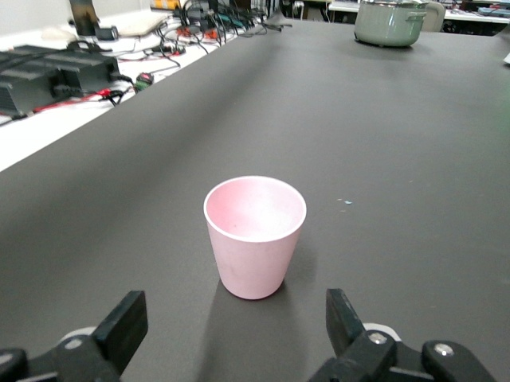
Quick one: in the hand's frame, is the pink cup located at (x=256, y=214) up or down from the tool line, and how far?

up by 3.5 cm

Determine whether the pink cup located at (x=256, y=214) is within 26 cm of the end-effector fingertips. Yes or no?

yes

